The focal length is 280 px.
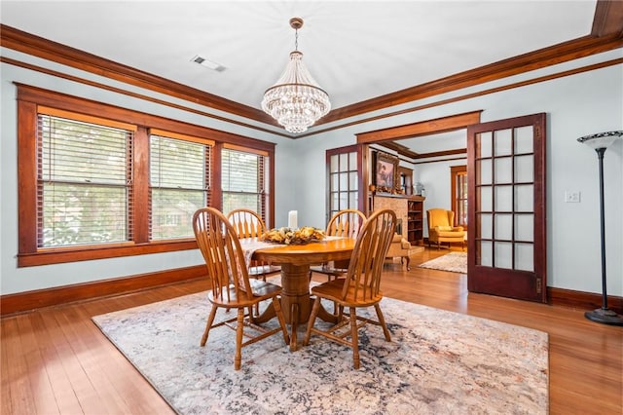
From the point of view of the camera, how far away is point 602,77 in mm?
2773

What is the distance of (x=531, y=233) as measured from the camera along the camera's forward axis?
3125mm

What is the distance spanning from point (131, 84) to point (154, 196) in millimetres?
1384

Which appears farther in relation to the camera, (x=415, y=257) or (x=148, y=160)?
(x=415, y=257)

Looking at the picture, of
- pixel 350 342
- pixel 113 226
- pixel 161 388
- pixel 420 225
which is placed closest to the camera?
pixel 161 388

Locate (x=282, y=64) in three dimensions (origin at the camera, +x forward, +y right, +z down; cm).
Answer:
(320, -32, -161)

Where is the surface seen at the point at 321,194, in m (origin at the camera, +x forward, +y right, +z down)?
(5.20, 0.19, -0.24)

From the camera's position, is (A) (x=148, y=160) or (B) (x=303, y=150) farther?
(B) (x=303, y=150)

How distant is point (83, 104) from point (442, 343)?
4.19 metres

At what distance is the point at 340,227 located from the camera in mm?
3256

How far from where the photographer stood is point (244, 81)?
143 inches

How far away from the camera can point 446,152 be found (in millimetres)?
7816

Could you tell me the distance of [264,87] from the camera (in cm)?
380

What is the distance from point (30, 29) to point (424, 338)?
4.37 meters

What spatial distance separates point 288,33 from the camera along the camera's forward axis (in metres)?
2.64

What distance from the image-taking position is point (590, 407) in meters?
1.45

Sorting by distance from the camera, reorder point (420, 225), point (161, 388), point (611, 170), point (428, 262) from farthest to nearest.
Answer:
point (420, 225) → point (428, 262) → point (611, 170) → point (161, 388)

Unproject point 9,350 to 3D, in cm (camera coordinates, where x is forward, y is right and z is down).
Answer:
(199, -213, 100)

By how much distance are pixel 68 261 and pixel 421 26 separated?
13.8 feet

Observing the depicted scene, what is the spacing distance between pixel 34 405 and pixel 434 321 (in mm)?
2746

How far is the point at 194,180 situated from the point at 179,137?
63 centimetres

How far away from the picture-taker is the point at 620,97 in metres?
2.69

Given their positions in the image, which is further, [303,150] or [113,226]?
[303,150]
